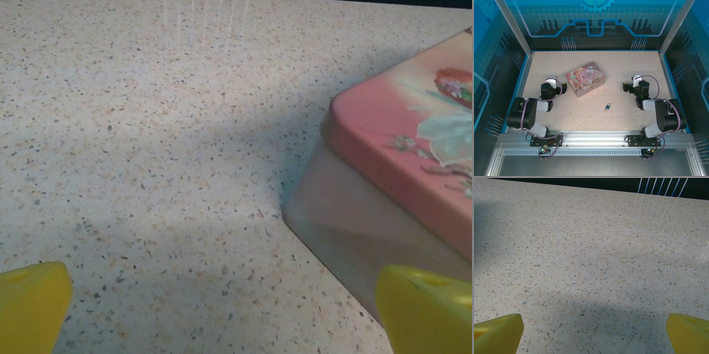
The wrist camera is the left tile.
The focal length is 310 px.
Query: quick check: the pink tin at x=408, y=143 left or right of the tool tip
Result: right
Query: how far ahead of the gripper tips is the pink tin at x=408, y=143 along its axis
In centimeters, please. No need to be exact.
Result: I'd say 4 centimeters.
